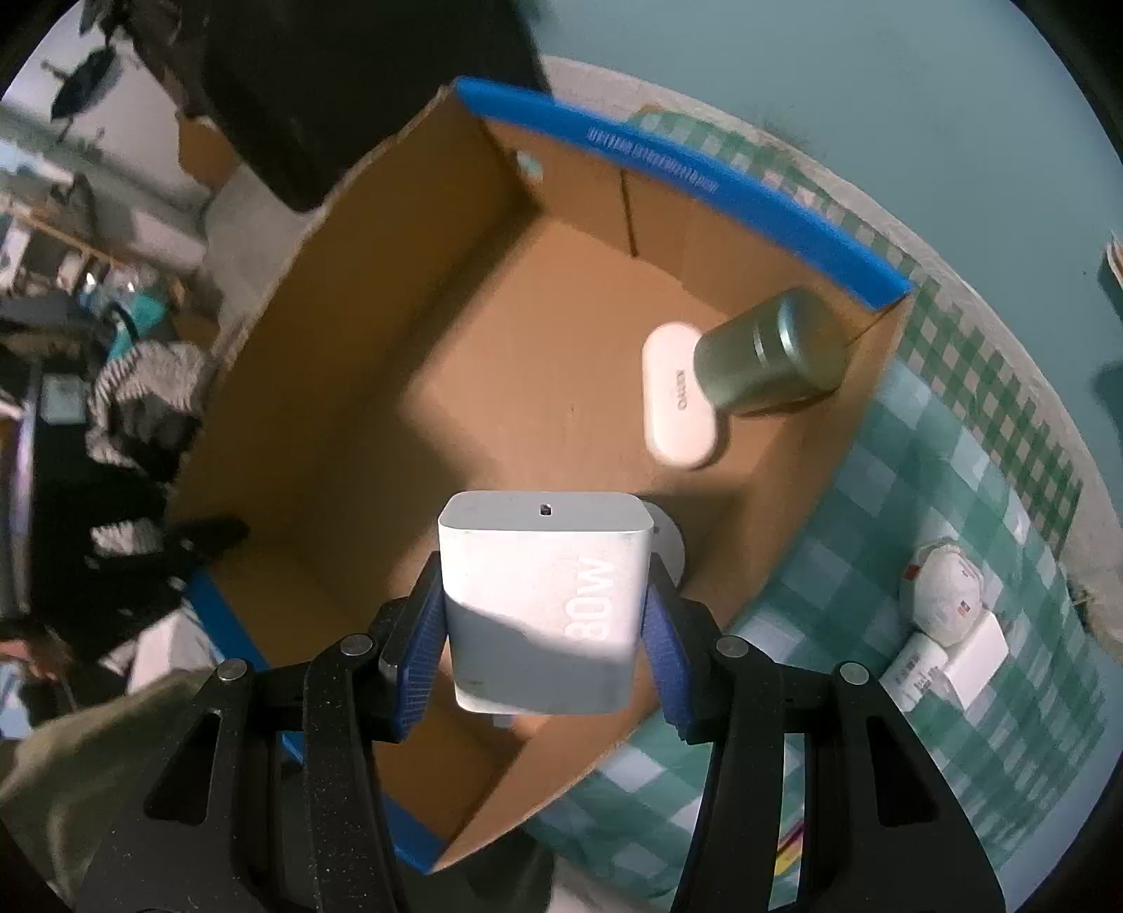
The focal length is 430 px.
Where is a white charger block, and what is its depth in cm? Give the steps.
Pixel: (544, 575)
Edge pixels: (445, 602), (643, 604)
Size in pixels = sqrt((643 - 445)^2 + (604 - 602)^2) = 198 px
Physical size ≈ 4.9 cm
Distance from the camera = focal length * physical size / size in pixels = 430 * 4.9 / 198 = 10.6 cm
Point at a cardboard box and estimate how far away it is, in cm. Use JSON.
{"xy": [465, 309], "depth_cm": 26.1}
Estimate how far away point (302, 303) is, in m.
0.18
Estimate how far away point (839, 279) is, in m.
0.13
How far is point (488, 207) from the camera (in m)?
0.24
